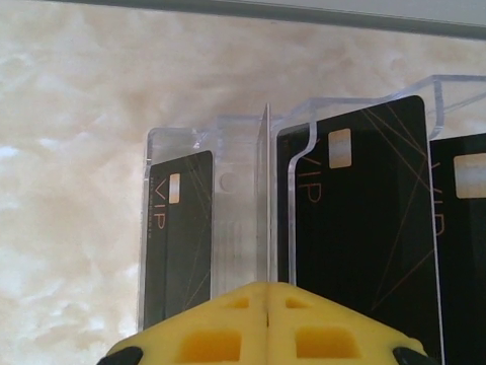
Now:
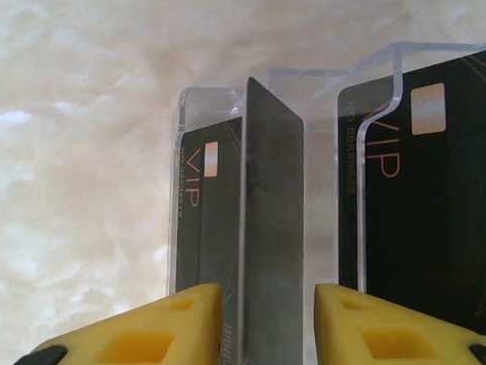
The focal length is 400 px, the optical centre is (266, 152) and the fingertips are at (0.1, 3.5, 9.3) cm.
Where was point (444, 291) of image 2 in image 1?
[351, 292]
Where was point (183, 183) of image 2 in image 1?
[152, 208]
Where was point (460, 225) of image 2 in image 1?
[360, 240]
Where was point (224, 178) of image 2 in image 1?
[185, 204]
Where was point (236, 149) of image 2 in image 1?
[194, 180]
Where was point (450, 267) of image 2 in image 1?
[354, 273]
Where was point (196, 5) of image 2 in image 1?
[165, 53]
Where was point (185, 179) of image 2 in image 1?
[154, 205]
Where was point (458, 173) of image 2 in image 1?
[359, 199]
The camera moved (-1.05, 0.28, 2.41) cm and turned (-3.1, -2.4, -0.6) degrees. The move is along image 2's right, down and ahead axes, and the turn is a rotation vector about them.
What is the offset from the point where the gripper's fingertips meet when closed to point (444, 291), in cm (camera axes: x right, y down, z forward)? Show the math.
Same point in image 1: (351, 292)
Lens distortion: small
With the camera's turn undone = (351, 292) rotated by (3.1, 2.4, 0.6) degrees = (366, 270)
Shift in x = 366 - 444 = -78 px
Pixels from centre = 366 - 266 = 100 px
Depth = (focal length * move right - pixels from centre * move ahead) / shift = (400 * (-1.05) - 100 * 2.41) / (-78) = (-420 - 241) / (-78) = -661 / (-78) = 8.5 cm
Right of the camera = (x - centre x) * depth / focal length = (444 - 266) * 8.5 / 400 = 3.8 cm
Down from the camera = (y - centre y) * depth / focal length = (291 - 152) * 8.5 / 400 = 3.0 cm
Offset = (right, down, depth) - fingertips = (3.8, 3.0, 8.5) - (0.1, 3.5, 9.3) = (3.7, -0.5, -0.8) cm
Is that point where the fingertips would close? maybe
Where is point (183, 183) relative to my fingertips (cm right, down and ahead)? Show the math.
Same point in image 1: (152, 208)
Lens distortion: small
With the camera's turn undone = (152, 208) rotated by (3.1, 2.4, 0.6) degrees = (170, 184)
Shift in x = 170 - 183 = -13 px
Pixels from centre = 170 - 266 = -96 px
Depth = (focal length * move right - pixels from centre * move ahead) / shift = (400 * (-1.05) - (-96) * 2.41) / (-13) = (-420 - (-231.36)) / (-13) = -188.64 / (-13) = 14.5 cm
Right of the camera = (x - centre x) * depth / focal length = (183 - 266) * 14.5 / 400 = -3.0 cm
Down from the camera = (y - centre y) * depth / focal length = (183 - 152) * 14.5 / 400 = 1.1 cm
Offset = (right, down, depth) - fingertips = (-3.0, 1.1, 14.5) - (0.1, 3.5, 9.3) = (-3.1, -2.4, 5.2) cm
Is that point where the fingertips would close? no
